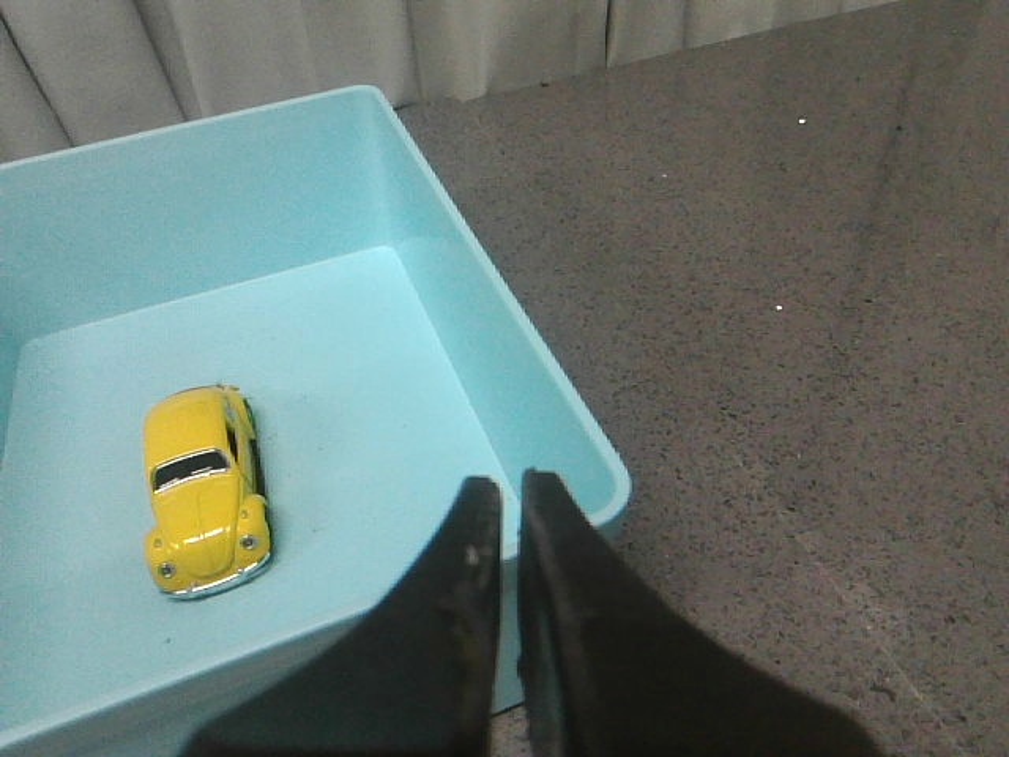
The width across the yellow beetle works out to 5 centimeters.
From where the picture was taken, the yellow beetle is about 31 centimeters away.
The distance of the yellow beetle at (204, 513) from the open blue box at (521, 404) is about 13 centimeters.
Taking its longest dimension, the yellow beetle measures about 9 centimeters.
